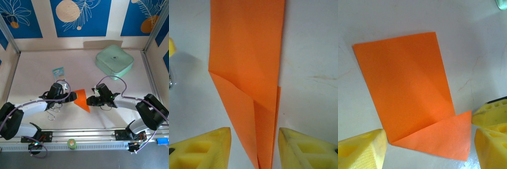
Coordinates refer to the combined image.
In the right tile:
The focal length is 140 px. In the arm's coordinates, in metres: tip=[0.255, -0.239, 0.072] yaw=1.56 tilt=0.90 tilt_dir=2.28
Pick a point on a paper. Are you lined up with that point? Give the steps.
Paper: at (407, 88)
Going straight down, the gripper lands at: (391, 124)
Offset right in the image ≈ 0.018 m
Offset up in the image ≈ 0.036 m
Image right, in the arm's axes = (cos(yaw), sin(yaw)) = (cos(1.56), sin(1.56)) = (0.011, 1.000)
Image up, in the arm's axes = (-sin(yaw), cos(yaw)) = (-1.000, 0.011)
Move = offset right × image right + offset up × image up = 0.018 × (0.011, 1.000) + 0.036 × (-1.000, 0.011) = (-0.036, 0.018) m
Target = tip + move = (0.255, -0.239) + (-0.036, 0.018) = (0.219, -0.221) m
Length of the move = √((-0.036)² + 0.018²) = 0.040 m
Lined up (within 0.02 m)? 0.040 ≥ 0.02, so no
